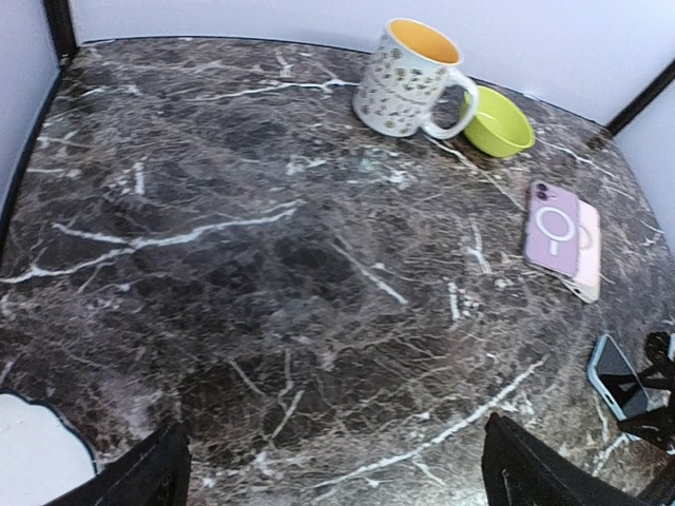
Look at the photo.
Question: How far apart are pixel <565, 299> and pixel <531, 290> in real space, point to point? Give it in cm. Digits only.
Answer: 6.5

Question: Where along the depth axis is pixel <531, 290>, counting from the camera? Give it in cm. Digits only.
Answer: 36.8

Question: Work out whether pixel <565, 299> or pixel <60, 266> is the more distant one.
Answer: pixel <565, 299>

